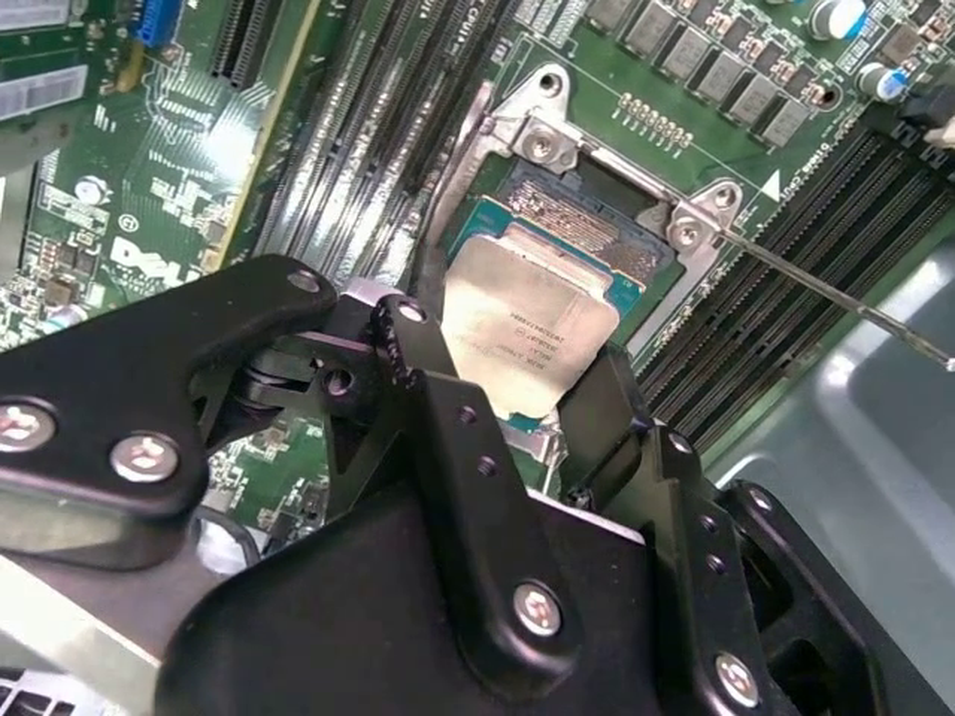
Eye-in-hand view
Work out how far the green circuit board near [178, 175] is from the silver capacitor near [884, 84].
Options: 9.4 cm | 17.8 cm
17.8 cm
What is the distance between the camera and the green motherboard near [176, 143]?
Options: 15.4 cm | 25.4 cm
15.4 cm
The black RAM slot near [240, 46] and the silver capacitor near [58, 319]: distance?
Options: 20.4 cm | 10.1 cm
10.1 cm
